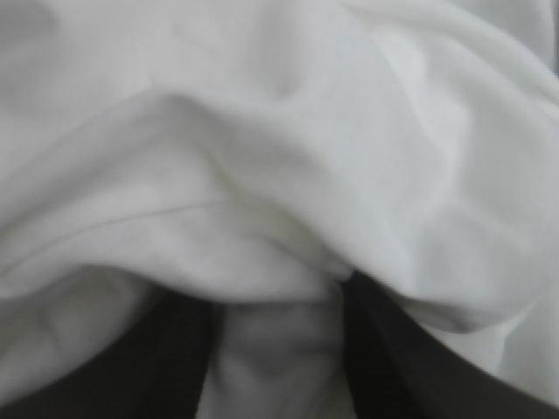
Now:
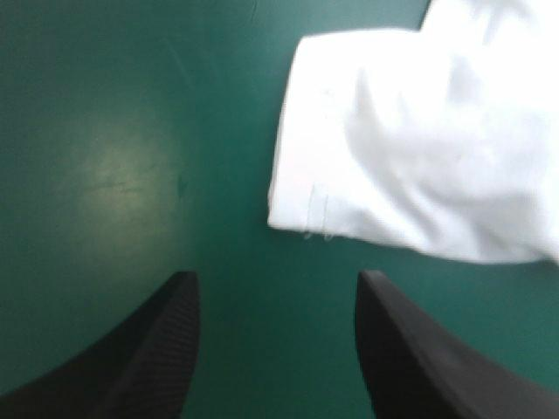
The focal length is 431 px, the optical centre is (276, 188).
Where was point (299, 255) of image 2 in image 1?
out of view
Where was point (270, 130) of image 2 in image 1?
out of view
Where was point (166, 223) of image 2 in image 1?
out of view
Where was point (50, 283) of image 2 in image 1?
out of view
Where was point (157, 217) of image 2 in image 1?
out of view
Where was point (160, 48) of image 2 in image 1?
out of view
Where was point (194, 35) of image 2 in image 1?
out of view
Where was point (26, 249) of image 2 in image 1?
out of view
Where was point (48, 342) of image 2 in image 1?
out of view
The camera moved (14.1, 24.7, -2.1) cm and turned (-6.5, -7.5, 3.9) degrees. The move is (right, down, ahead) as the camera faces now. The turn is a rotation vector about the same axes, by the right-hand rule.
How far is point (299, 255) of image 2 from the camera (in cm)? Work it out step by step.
Same point in image 1: out of view, so can't triangulate
Depth by eye ≈ 17.3 cm
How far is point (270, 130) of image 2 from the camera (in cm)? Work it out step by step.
Same point in image 1: out of view, so can't triangulate
Depth by eye ≈ 16.6 cm
